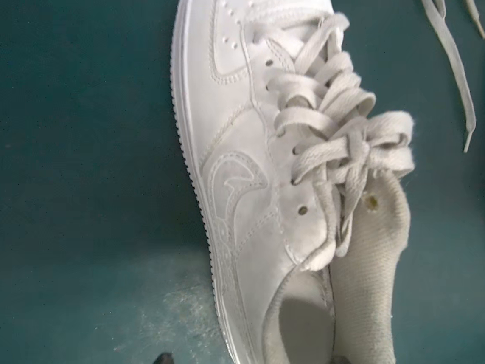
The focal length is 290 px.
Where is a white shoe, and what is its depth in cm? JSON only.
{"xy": [246, 142], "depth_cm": 14.4}
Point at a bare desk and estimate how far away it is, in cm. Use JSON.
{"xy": [3, 187], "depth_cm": 16.4}
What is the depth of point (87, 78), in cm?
17.5
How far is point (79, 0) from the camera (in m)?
0.17
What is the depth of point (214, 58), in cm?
15.4
